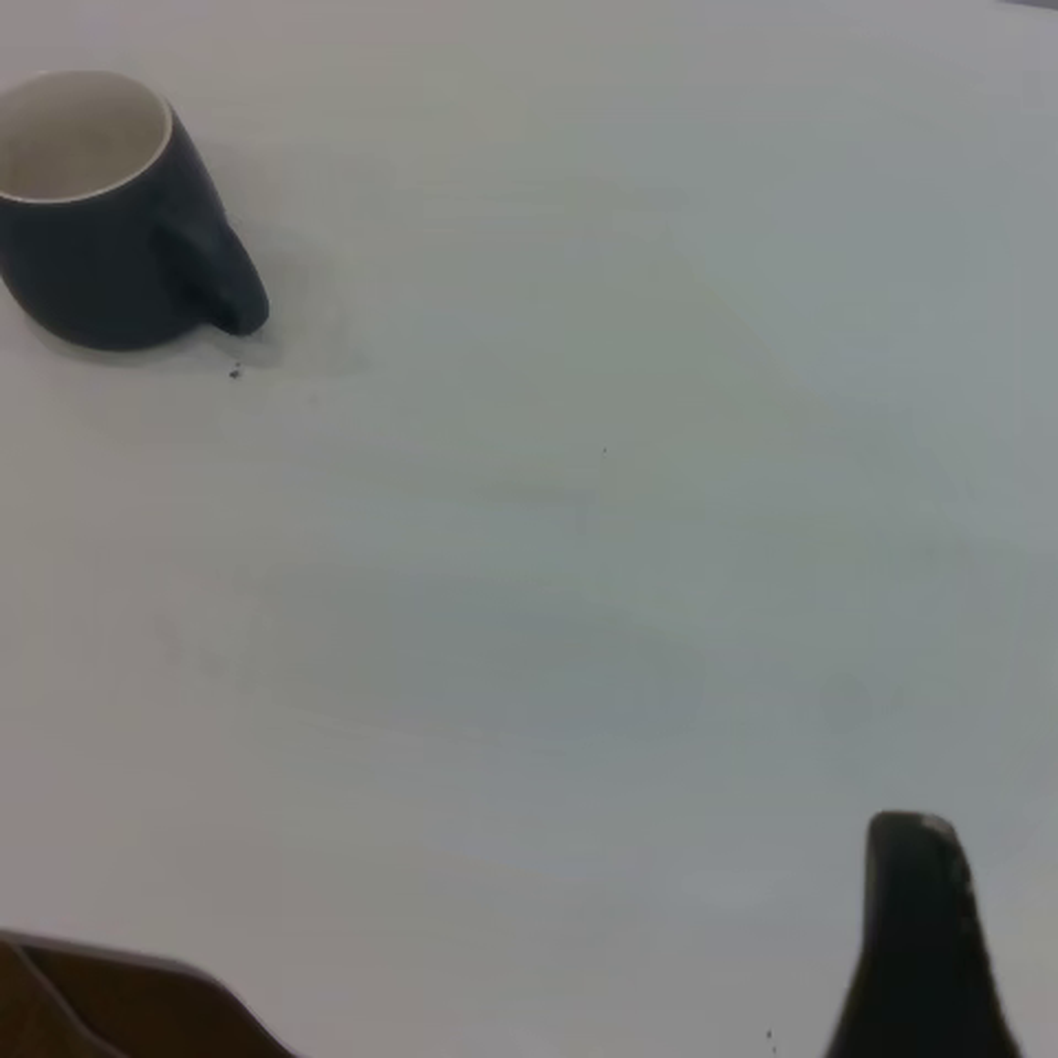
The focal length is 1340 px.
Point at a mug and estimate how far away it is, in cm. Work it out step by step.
Pixel: (111, 210)
Edges: (134, 80), (134, 349)
Apparent size = 349 - 80 = 269 px
Real size ≈ 10.9 cm
Depth = focal length × real size / apparent size = 1340 × 10.9 / 269 = 54.3 cm
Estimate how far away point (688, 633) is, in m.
0.526
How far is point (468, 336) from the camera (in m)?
0.597
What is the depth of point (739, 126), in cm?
67.6
